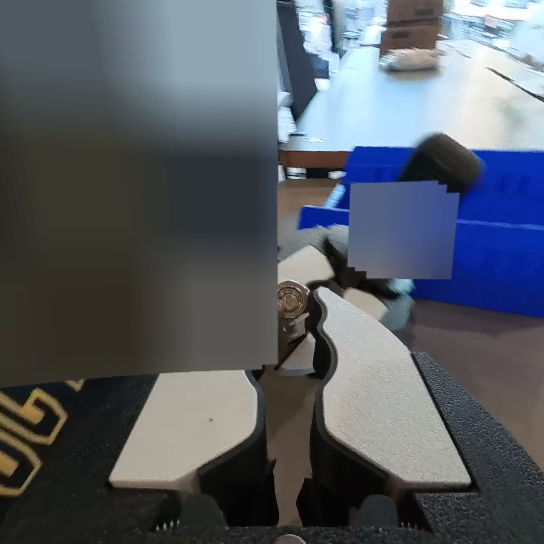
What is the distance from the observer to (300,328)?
0.17 metres

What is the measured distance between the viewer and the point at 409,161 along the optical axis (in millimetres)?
224

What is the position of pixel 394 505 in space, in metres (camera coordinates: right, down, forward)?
(0.021, 0.040, 0.051)

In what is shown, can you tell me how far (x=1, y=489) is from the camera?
0.17m

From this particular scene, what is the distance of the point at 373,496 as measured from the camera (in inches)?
2.06

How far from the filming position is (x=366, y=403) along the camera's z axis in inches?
2.86

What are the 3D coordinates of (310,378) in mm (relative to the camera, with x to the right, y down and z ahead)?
(35, 100, 296)

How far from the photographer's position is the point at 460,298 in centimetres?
35.3

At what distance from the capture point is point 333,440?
0.209 ft

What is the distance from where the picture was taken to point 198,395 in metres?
0.08

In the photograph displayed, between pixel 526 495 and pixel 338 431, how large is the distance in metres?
0.03

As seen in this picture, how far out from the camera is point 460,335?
0.32 meters

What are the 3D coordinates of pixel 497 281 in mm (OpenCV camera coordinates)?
(222, 13, 324)
